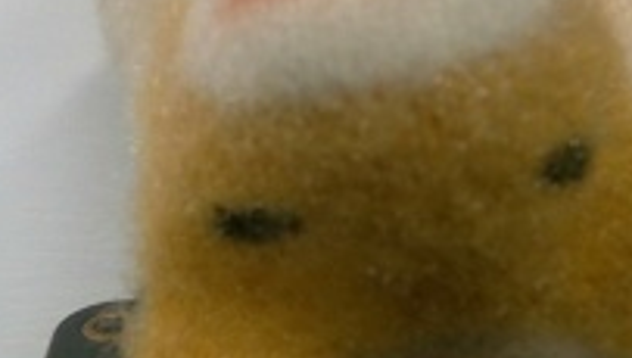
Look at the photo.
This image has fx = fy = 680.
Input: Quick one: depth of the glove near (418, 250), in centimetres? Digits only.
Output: 5.5
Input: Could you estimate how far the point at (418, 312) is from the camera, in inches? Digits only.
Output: 2.2
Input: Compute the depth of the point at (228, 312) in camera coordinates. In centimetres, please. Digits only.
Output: 5.7
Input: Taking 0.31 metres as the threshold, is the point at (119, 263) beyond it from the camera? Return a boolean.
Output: False
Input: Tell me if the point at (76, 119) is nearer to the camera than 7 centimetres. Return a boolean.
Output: False
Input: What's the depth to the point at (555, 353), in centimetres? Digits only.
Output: 5.8
